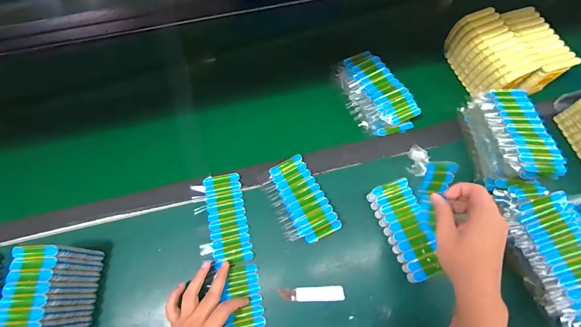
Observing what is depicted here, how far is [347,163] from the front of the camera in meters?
0.553

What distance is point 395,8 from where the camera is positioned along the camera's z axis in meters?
1.013

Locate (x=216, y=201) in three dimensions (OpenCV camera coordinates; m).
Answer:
(-0.128, 0.066, 0.516)

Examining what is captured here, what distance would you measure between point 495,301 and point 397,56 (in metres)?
0.936

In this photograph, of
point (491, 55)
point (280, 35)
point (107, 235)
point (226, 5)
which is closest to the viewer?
point (107, 235)

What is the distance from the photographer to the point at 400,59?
3.564ft

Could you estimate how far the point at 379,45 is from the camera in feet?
3.502

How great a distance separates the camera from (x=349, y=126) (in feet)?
1.933

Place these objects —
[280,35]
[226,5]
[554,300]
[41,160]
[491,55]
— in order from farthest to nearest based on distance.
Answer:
[226,5]
[280,35]
[41,160]
[491,55]
[554,300]

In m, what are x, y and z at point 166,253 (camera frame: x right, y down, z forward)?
(-0.202, 0.147, 0.485)

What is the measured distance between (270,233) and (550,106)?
0.614 m

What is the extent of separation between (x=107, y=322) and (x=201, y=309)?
0.158m

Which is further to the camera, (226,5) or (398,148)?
(226,5)

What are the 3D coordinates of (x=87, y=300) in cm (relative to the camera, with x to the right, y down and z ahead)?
(-30.1, 20.4, 44.2)

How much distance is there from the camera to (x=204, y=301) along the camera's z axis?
1.415ft

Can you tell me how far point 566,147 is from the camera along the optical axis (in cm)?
57.2

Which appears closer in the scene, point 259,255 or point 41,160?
point 259,255

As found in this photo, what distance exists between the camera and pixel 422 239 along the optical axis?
0.466 meters

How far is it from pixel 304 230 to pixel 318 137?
0.195 m

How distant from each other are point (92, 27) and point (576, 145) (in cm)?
109.6

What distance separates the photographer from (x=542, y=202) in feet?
1.470

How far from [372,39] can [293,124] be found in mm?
657

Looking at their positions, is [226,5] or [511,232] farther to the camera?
[226,5]
